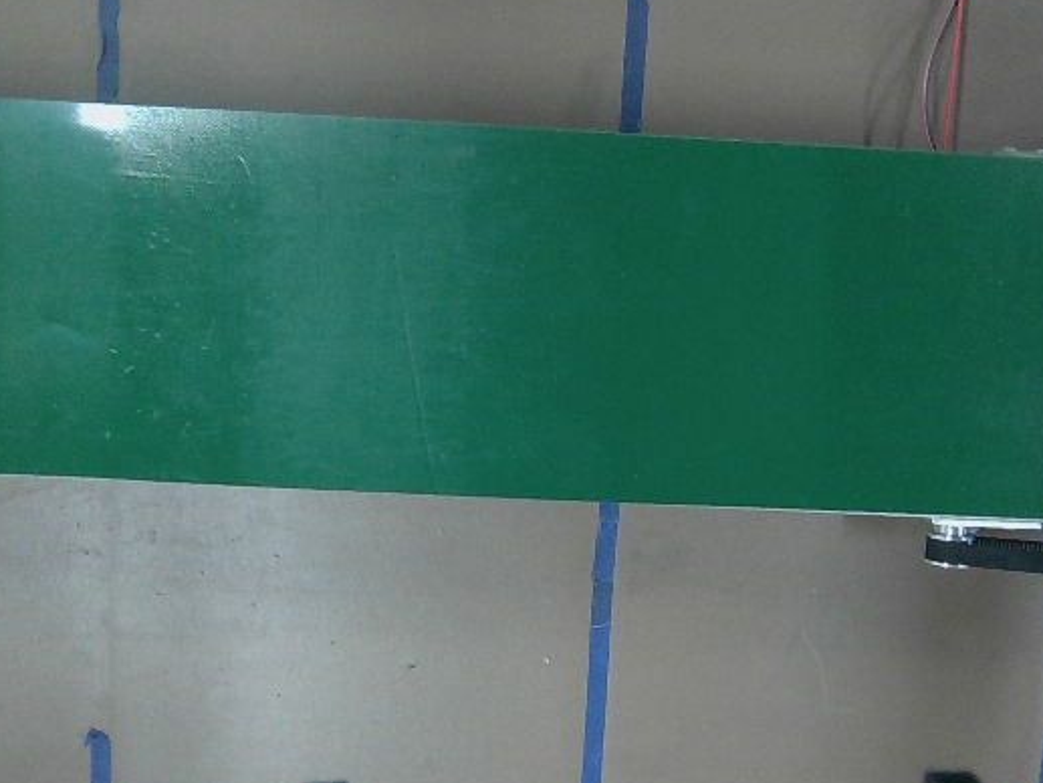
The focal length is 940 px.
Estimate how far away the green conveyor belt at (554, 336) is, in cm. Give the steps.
Physical size ≈ 14.5 cm
Edges: (547, 497), (565, 134)
Size in the image = √((565 - 547)² + (497 - 134)²) = 363 px
Distance from the camera = focal length × physical size / size in the image = 940 × 14.5 / 363 = 37.5 cm
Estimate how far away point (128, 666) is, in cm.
46.4
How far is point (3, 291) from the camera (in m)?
0.37
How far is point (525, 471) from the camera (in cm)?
38.5
